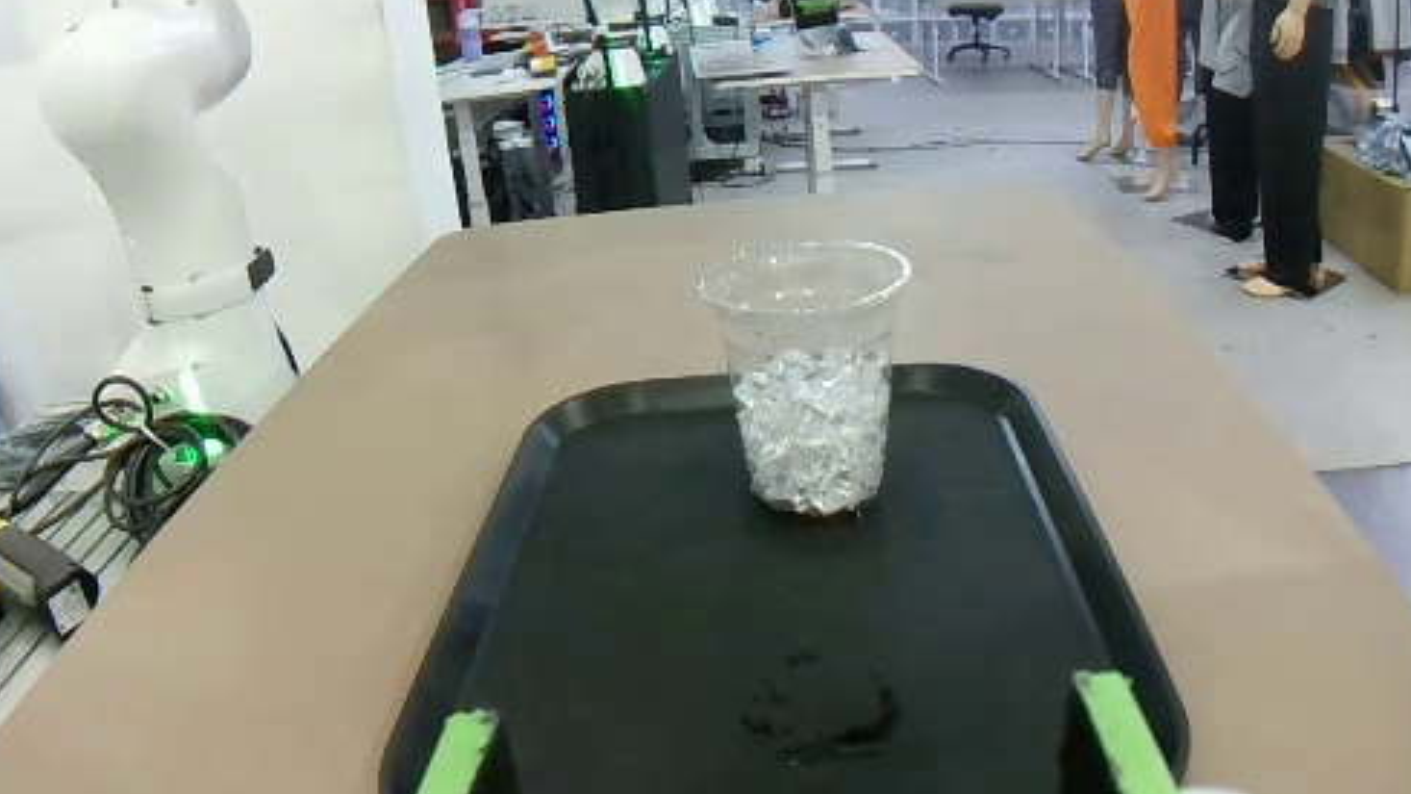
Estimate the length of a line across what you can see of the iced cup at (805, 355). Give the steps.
Actual size ≈ 11.5 cm
Opposite edges: (805, 243), (805, 512)
Apparent size = 512 - 243 = 269 px
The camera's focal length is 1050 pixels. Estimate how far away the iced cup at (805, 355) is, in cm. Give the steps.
Depth = focal length × actual size / apparent size = 1050 × 11.5 / 269 = 44.9 cm
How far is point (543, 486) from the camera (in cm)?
50.3
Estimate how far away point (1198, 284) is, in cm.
297.8
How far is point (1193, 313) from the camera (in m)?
2.795
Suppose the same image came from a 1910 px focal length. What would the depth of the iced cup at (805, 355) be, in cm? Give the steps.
Depth = focal length × actual size / apparent size = 1910 × 11.5 / 269 = 81.7 cm
